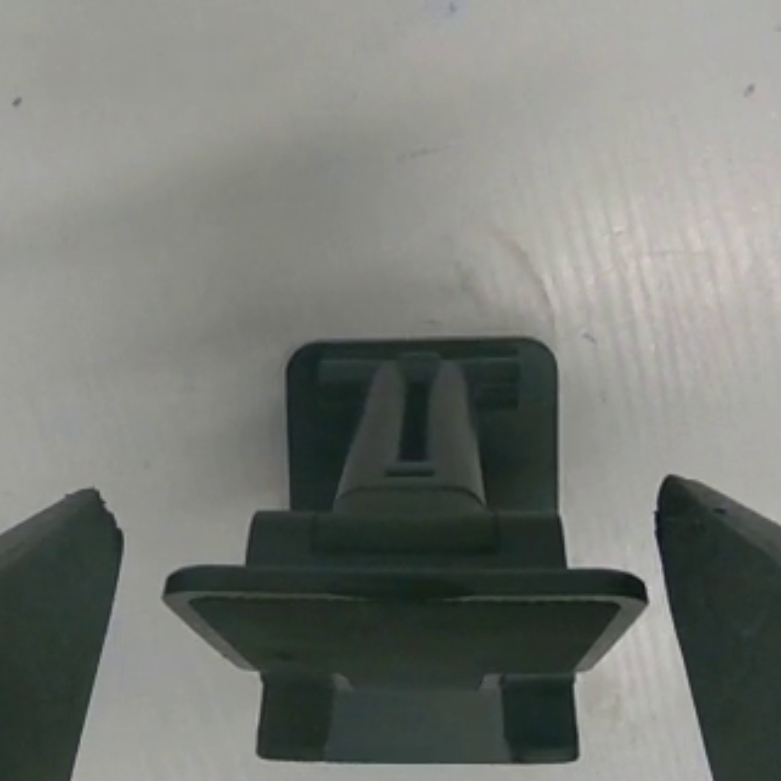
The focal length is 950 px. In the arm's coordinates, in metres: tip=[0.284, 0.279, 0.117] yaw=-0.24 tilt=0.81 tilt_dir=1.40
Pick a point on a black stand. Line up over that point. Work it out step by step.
Black stand: at (409, 614)
Spot straight below the gripper: (392, 492)
Error right in the picture ≈ 0.005 m
Error up in the picture ≈ -0.014 m
Picture right, in the arm's axes = (cos(yaw), sin(yaw)) = (cos(-0.24), sin(-0.24)) = (0.971, -0.238)
Picture up, in the arm's axes = (-sin(yaw), cos(yaw)) = (0.238, 0.971)
Move = error right × picture right + error up × picture up = 0.005 × (0.971, -0.238) + (-0.014) × (0.238, 0.971) = (0.002, -0.015) m
New position = tip + move = (0.284, 0.279) + (0.002, -0.015) = (0.286, 0.264) m
Distance to move = √(0.002² + (-0.015)²) = 0.015 m
Lined up already (within 0.02 m)? 0.015 < 0.02, so yes
